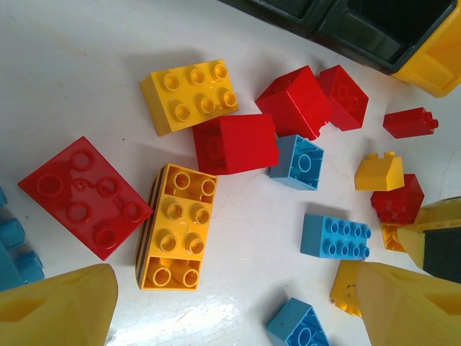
Given the long yellow lego located at <170, 249>, is the blue brick located at <328, 237> left or right of it in the image?
(A) left
(B) right

(B)

Relative to where the blue brick located at <328, 237> is, is the long yellow lego located at <170, 249> farther from the lens or closer to it?
(A) farther
(B) closer

(B)

relative to the yellow brick located at <189, 95>, is the blue brick located at <328, 237> left or right in the picture?
(A) left
(B) right

(B)

Can you tell me whether moving the gripper 6 cm forward would bring its fingertips beyond the yellow brick located at <189, 95>?
(A) No
(B) Yes

(A)

To get to the blue brick located at <328, 237>, does the yellow brick located at <189, 95> need to travel up or down in the frame?
(A) up
(B) down

(B)

Direction in the image for moving the long yellow lego located at <170, 249> to the yellow brick located at <189, 95>? Select up or down.
(A) up
(B) down

(A)

